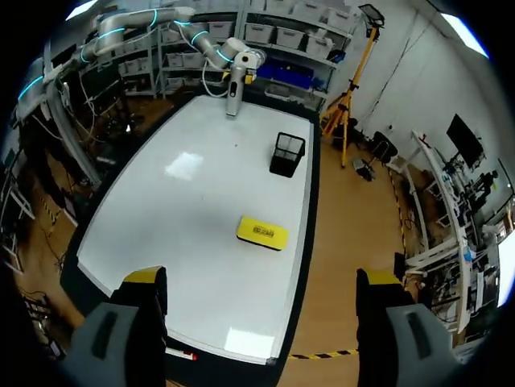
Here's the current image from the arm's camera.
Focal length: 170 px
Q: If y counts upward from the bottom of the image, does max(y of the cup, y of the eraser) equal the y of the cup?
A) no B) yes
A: B
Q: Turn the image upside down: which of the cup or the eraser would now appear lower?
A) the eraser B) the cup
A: B
